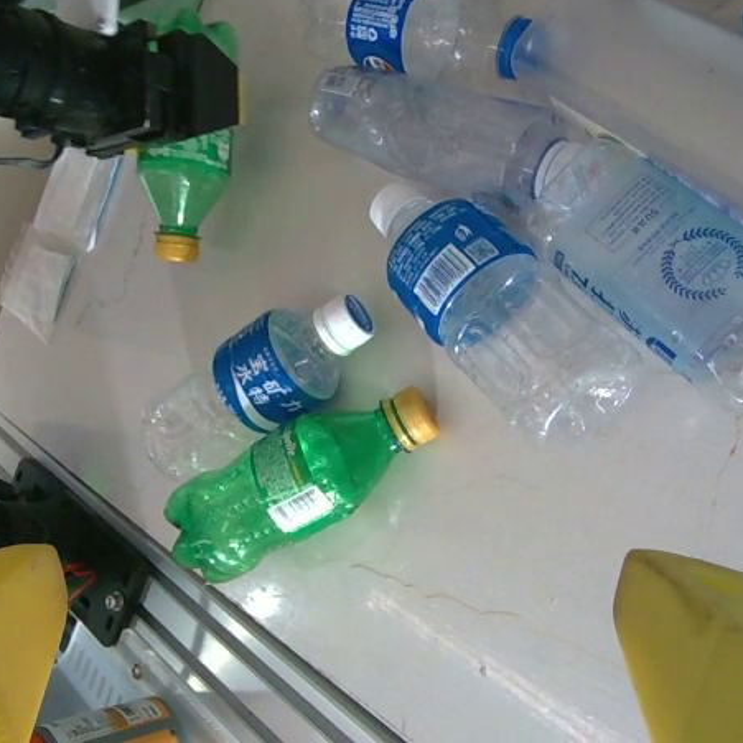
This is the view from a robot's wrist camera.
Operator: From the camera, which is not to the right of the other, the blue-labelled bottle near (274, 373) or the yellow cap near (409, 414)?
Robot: the blue-labelled bottle
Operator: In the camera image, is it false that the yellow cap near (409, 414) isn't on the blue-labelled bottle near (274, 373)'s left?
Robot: no
